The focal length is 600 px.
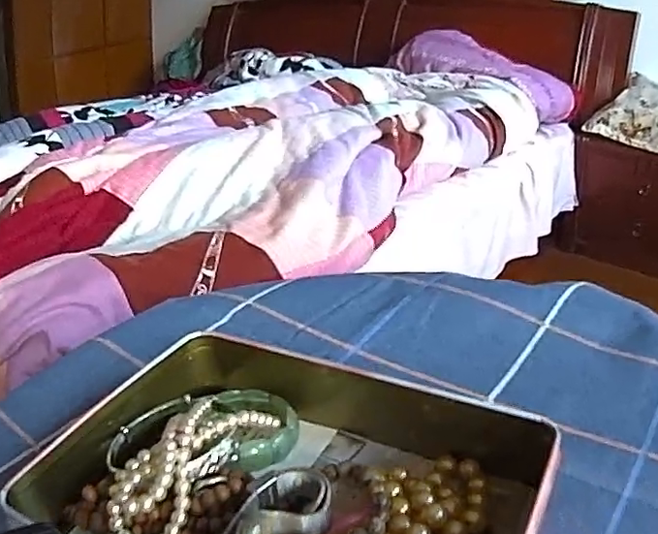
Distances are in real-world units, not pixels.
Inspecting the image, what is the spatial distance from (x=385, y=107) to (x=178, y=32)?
2.573 m

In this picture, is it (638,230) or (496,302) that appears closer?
(496,302)

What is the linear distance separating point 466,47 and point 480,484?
2.002 meters

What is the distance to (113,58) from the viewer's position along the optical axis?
3223 mm

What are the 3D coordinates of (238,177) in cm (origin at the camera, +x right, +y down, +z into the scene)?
(-13.5, -13.5, 87.9)

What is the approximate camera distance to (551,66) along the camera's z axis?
1.960 m

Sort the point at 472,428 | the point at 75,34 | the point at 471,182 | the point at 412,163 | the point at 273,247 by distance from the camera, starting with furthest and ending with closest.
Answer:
the point at 75,34 > the point at 471,182 > the point at 412,163 > the point at 273,247 > the point at 472,428

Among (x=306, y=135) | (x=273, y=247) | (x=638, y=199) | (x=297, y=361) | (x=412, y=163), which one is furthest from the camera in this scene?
(x=638, y=199)

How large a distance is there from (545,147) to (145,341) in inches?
61.42

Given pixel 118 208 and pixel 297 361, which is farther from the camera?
pixel 118 208

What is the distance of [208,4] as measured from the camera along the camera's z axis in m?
3.079

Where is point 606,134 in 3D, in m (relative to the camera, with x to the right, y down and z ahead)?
(0.894, -0.482, 1.808)

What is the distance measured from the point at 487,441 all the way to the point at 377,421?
0.186 feet

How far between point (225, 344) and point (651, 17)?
2.230 meters

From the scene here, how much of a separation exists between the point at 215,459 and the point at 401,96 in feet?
5.267

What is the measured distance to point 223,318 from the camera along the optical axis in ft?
1.305

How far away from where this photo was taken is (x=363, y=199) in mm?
900

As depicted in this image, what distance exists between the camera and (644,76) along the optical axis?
195.6 centimetres

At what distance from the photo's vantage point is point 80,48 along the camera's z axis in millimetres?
3015

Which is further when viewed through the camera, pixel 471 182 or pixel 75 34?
pixel 75 34

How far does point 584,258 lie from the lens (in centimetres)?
197.7

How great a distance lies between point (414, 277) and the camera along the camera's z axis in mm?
440

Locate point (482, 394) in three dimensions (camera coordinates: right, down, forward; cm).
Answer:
(8.6, 7.1, 31.9)
